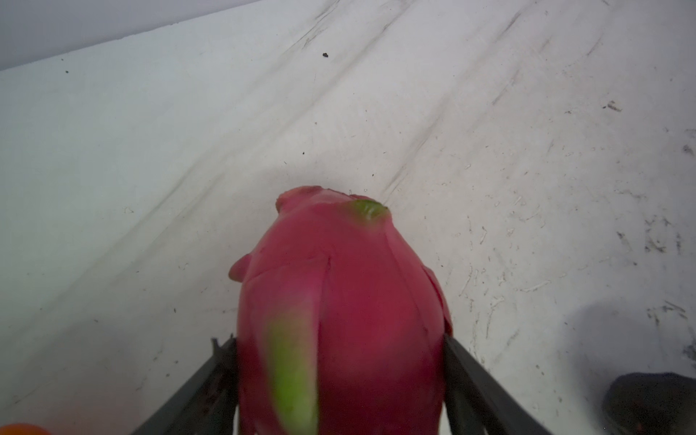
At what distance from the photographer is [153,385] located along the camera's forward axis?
142 millimetres

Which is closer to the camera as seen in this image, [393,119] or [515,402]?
[515,402]

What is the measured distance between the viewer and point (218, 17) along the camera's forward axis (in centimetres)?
24.0

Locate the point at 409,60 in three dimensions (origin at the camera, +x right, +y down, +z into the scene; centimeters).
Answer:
(5.9, -12.7, 21.5)

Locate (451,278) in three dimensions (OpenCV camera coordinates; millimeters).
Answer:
(70, 38, 157)

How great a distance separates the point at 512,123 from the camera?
19.2 cm

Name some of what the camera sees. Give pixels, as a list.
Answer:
- magenta dragon fruit (339, 301)

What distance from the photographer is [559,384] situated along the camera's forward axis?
0.450 feet

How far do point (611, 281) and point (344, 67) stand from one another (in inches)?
9.41

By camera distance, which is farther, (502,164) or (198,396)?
(502,164)

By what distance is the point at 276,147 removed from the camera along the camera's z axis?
7.51 inches

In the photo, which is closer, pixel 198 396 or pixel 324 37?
pixel 198 396

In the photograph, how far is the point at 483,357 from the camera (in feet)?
0.47

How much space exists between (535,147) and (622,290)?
0.333 feet

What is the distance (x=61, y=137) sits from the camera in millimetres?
200

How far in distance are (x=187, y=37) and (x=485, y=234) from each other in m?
0.30

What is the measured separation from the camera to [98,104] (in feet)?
0.69

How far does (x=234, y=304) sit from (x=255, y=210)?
0.195 ft
